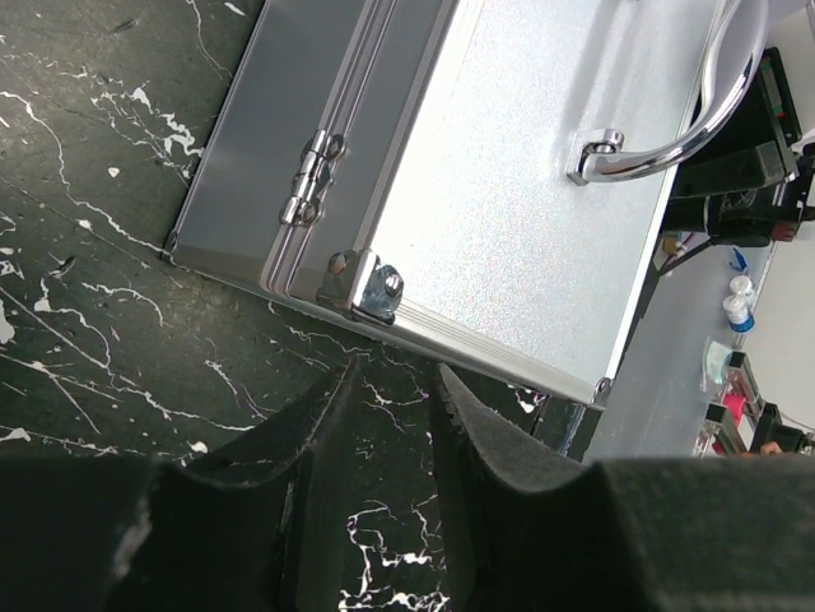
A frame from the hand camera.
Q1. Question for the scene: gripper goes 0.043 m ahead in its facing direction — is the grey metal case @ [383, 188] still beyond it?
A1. no

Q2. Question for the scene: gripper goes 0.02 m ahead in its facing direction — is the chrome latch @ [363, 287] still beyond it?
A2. no

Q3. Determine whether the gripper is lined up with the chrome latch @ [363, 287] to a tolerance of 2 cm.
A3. no

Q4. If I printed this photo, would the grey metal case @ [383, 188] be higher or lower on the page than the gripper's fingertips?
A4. higher

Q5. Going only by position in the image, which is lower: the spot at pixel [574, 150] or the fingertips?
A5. the fingertips

